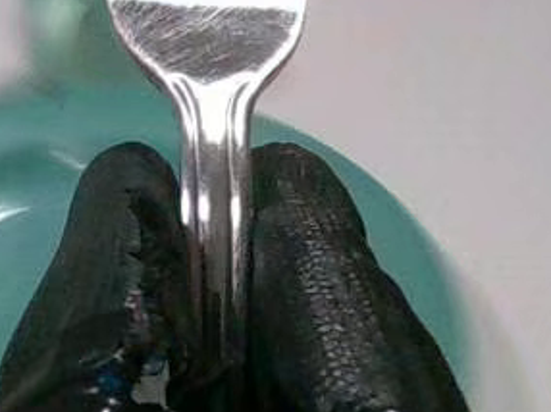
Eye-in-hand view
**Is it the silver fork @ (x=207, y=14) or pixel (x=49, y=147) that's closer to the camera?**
The silver fork @ (x=207, y=14)

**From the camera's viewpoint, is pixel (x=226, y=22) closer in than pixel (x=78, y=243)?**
No

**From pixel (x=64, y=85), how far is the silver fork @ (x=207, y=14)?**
24.5 centimetres

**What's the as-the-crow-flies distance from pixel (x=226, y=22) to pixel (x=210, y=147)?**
2.1 centimetres

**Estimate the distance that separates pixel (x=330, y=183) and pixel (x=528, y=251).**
26.1 centimetres

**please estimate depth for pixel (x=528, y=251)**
33.4 centimetres

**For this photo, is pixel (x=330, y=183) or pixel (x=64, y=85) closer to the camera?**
Pixel (x=330, y=183)

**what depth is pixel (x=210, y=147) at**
9.7 centimetres

